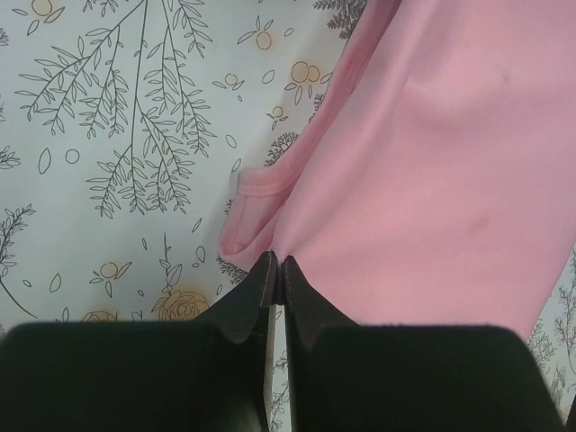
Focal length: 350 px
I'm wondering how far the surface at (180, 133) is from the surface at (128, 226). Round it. 5 centimeters
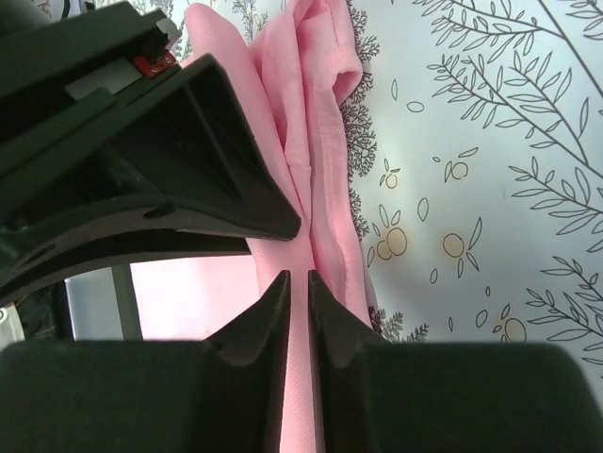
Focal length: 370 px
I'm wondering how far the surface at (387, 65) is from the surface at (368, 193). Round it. 5 centimeters
